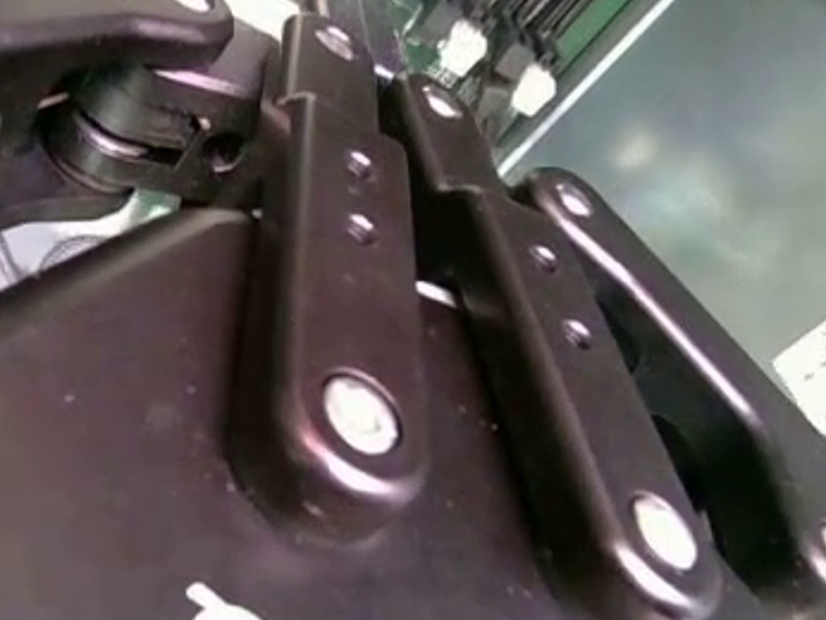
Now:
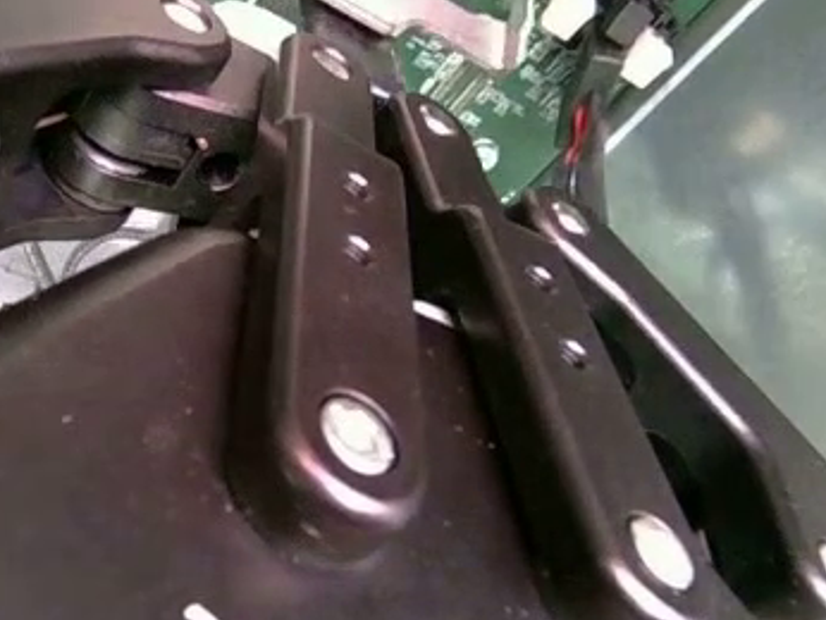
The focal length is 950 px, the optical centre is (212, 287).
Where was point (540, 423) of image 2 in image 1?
on the gripper
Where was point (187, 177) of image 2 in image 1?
moved
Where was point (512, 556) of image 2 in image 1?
on the gripper
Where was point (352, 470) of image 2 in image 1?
moved
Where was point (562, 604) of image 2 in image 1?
on the gripper
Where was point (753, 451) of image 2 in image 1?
on the gripper
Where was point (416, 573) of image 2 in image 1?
on the gripper
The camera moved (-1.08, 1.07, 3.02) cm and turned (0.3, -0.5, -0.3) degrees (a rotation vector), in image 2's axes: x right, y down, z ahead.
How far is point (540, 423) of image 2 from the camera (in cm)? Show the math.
Same point in image 1: it moves with the camera, so can't triangulate
Depth ≈ 9.0 cm
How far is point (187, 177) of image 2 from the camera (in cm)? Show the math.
Same point in image 1: it moved, so can't triangulate
Depth ≈ 13.5 cm
